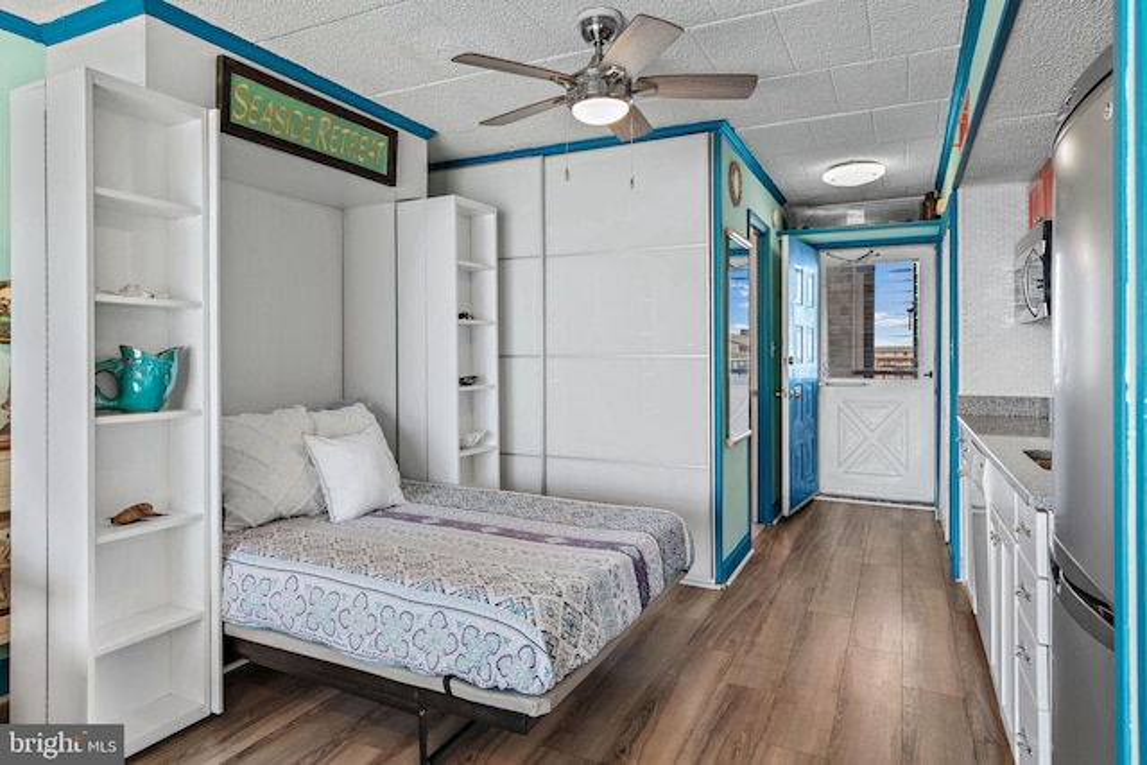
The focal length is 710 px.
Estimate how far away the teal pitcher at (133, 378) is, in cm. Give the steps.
Opposite edges: (94, 372), (178, 372)
Physical span ≈ 27.5 cm
Span in pixels = 178 − 94 = 84 px
Distance from the camera = focal length × physical span / span in pixels = 710 × 27.5 / 84 = 232.4 cm
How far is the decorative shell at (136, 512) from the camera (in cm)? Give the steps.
Opposite edges: (109, 521), (154, 508)
Physical span ≈ 15.5 cm
Span in pixels = √((154 − 109)² + (521 − 508)²) = 47 px
Distance from the camera = focal length × physical span / span in pixels = 710 × 15.5 / 47 = 234.1 cm
